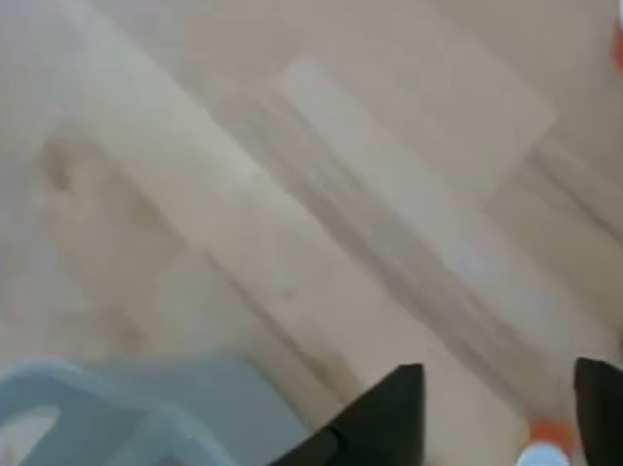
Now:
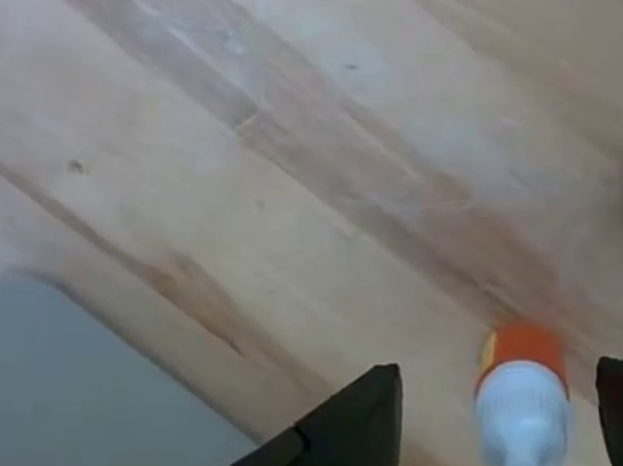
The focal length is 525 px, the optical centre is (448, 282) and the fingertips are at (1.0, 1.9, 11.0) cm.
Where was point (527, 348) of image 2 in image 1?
[548, 436]
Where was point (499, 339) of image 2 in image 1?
[531, 429]
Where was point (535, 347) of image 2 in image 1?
[553, 436]
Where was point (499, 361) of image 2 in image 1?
[530, 442]
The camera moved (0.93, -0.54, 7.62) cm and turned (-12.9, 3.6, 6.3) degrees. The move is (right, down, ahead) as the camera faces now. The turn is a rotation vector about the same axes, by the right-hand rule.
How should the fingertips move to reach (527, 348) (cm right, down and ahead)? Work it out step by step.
In image 1: (548, 436)
Lens distortion: small
Corrected for the turn = (548, 436) rotated by (12.9, -3.6, -6.3) degrees = (520, 303)
Disparity in y = 303 - 348 = -45 px
Pixels from centre = 303 - 282 = 21 px
Depth = (focal length * move down - pixels from centre * move ahead) / disparity = (525 * (-0.54) - 21 * 7.62) / (-45) = (-283.5 - 160.02) / (-45) = -443.52 / (-45) = 9.9 cm
Right of the camera = (x - centre x) * depth / focal length = (527 - 448) * 9.9 / 525 = 1.5 cm
Down from the camera = (y - centre y) * depth / focal length = (348 - 282) * 9.9 / 525 = 1.2 cm
Offset = (right, down, depth) - fingertips = (1.5, 1.2, 9.9) - (1.0, 1.9, 11.0) = (0.5, -0.7, -1.1) cm
Between the fingers? yes
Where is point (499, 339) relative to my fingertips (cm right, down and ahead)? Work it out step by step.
In image 1: (531, 429)
Lens distortion: small
Corrected for the turn = (531, 429) rotated by (12.9, -3.6, -6.3) degrees = (504, 299)
Disparity in y = 299 - 339 = -40 px
Pixels from centre = 299 - 282 = 17 px
Depth = (focal length * move down - pixels from centre * move ahead) / disparity = (525 * (-0.54) - 17 * 7.62) / (-40) = (-283.5 - 129.54) / (-40) = -413.04 / (-40) = 10.3 cm
Right of the camera = (x - centre x) * depth / focal length = (499 - 448) * 10.3 / 525 = 1.0 cm
Down from the camera = (y - centre y) * depth / focal length = (339 - 282) * 10.3 / 525 = 1.1 cm
Offset = (right, down, depth) - fingertips = (1.0, 1.1, 10.3) - (1.0, 1.9, 11.0) = (0.0, -0.8, -0.7) cm
Between the fingers? yes
